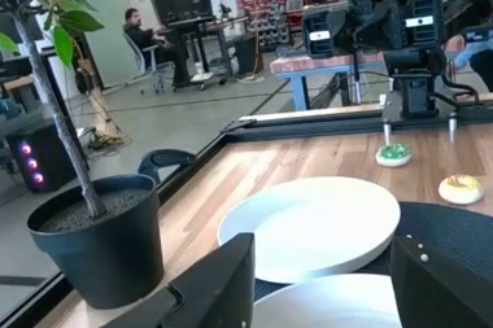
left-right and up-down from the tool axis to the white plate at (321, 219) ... right: 0.8 in; down: 5.8 in
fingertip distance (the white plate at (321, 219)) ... 14.7 in
